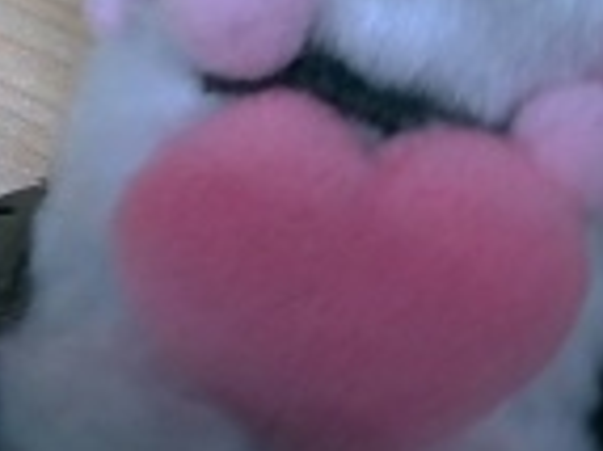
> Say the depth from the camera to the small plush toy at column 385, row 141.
6.9 cm
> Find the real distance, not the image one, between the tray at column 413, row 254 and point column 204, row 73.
I can't tell, because I don't see any tray.
